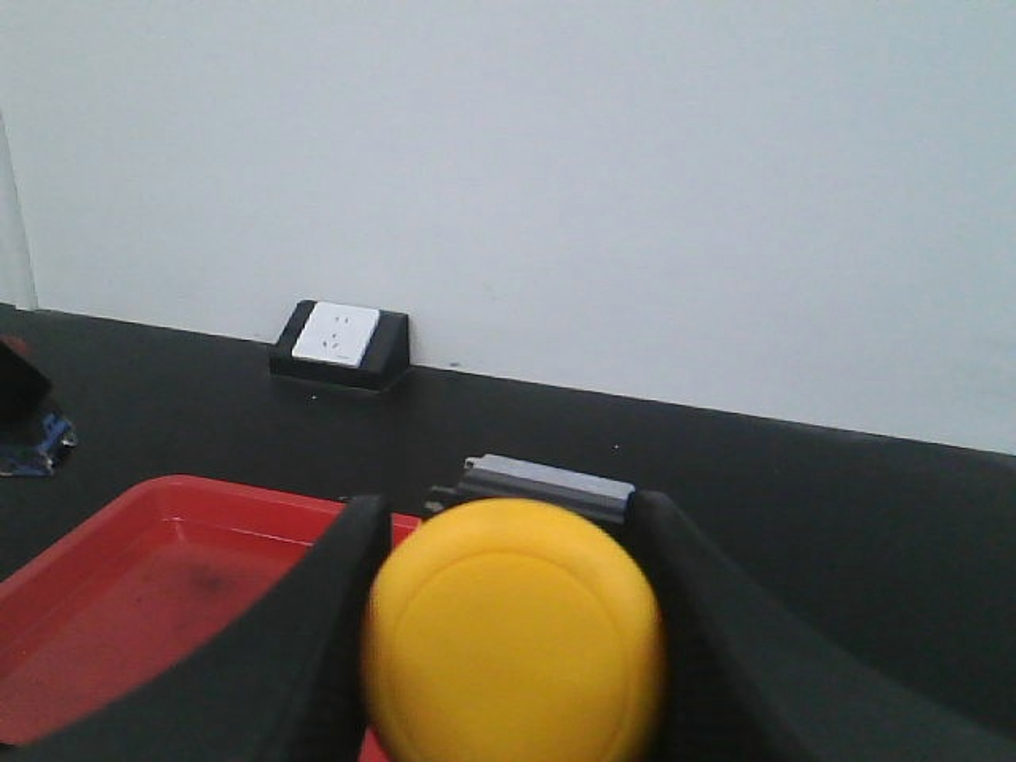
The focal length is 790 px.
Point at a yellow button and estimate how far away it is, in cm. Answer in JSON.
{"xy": [513, 645], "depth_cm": 9.4}
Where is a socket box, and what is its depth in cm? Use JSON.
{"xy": [337, 334], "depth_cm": 94.7}
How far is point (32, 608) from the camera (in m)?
0.54
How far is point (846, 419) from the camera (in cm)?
87.8
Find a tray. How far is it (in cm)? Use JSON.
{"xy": [145, 500], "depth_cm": 64.5}
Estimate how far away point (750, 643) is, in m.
0.08
